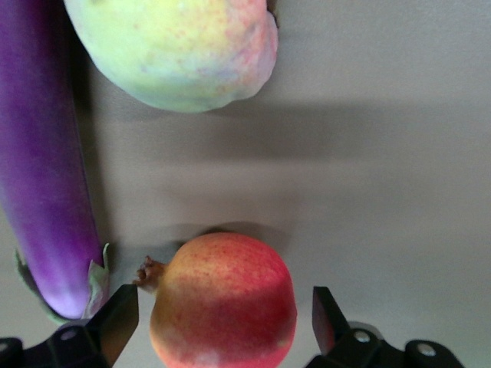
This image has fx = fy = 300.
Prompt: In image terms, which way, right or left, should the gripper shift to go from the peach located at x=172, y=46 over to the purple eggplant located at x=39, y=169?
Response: left

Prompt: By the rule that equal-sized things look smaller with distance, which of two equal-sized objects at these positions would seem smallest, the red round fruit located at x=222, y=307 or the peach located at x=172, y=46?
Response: the red round fruit

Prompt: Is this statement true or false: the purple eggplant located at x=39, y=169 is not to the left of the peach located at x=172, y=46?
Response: false

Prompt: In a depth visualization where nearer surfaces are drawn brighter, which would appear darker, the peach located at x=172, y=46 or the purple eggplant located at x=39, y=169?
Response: the purple eggplant

